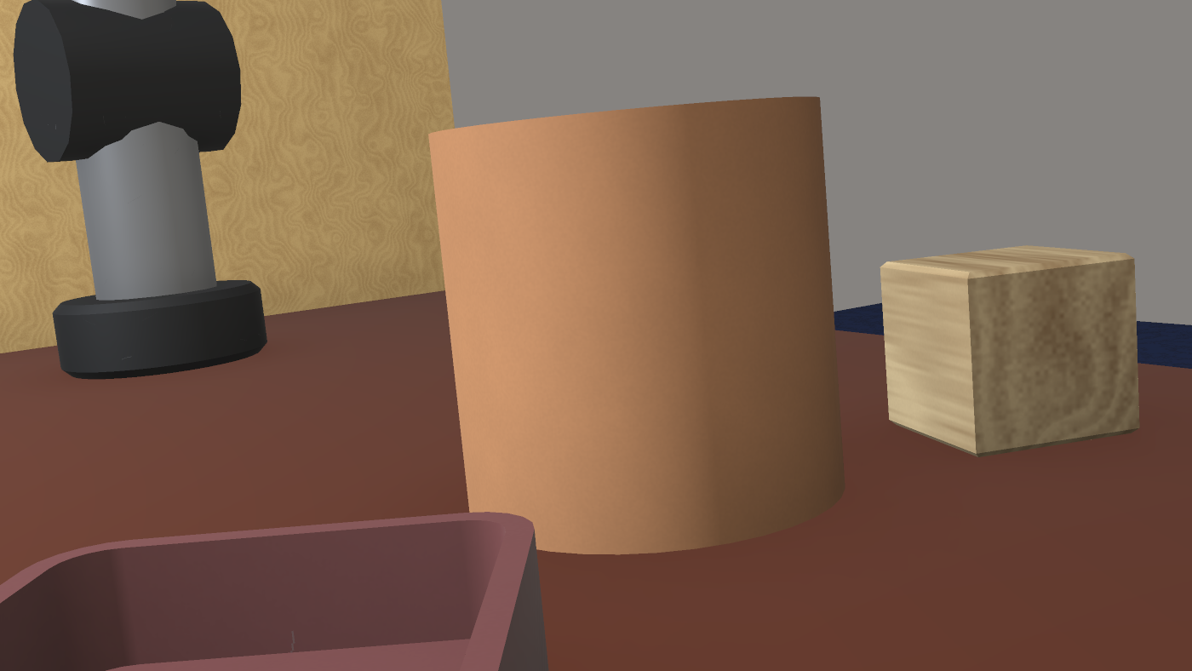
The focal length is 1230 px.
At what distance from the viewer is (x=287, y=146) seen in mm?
794

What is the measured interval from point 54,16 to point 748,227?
1.383 ft

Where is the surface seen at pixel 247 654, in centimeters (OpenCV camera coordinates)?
(-5.8, 5.3, 20.6)

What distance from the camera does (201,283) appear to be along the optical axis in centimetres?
59.7

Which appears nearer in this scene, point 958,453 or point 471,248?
point 471,248

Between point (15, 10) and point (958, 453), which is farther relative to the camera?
point (15, 10)

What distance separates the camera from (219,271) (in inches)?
30.64

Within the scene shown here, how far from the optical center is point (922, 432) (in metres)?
0.322

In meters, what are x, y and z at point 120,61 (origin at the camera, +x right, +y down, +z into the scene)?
(-0.215, -0.124, 0.556)

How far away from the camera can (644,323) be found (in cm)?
24.3

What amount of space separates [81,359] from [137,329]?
3.3 cm

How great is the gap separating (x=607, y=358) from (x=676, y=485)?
0.096ft

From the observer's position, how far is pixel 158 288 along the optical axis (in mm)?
582

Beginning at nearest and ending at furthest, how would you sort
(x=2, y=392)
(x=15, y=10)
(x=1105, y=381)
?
1. (x=1105, y=381)
2. (x=2, y=392)
3. (x=15, y=10)

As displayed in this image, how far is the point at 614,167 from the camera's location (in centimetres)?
23.8

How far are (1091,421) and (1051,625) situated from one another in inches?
4.77

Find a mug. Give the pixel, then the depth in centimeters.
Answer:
(644, 322), 24.3 centimeters

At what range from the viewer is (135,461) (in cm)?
38.3
